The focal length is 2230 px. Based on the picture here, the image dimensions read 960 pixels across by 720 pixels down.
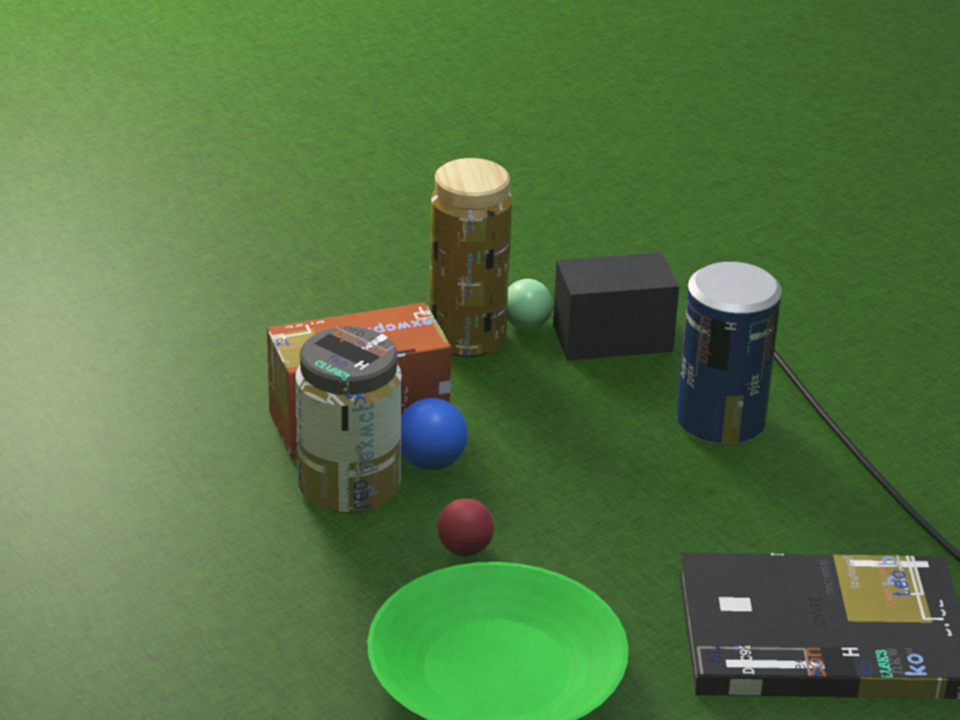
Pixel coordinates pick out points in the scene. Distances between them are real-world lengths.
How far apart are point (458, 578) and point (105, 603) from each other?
0.232m

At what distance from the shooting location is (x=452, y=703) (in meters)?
1.383

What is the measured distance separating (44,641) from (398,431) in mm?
279

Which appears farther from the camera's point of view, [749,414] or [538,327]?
[538,327]

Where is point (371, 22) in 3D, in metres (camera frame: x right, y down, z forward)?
(-0.107, -0.334, 2.205)

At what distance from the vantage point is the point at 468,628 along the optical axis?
144.2 cm

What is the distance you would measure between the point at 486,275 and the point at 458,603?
1.017 feet

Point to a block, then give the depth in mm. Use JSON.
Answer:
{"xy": [615, 306], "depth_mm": 1693}

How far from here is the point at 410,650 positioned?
1416 mm

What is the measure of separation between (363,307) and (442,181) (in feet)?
0.550

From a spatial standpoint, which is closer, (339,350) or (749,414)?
(339,350)

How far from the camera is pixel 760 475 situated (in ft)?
5.238

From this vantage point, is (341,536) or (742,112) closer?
(341,536)

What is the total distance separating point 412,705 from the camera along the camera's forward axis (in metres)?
1.354

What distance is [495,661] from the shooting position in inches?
55.76

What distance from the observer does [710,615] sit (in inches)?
56.69

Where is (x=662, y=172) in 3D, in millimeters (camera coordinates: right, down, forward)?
(161, -166, 1967)

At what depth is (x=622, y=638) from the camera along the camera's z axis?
140.9 cm
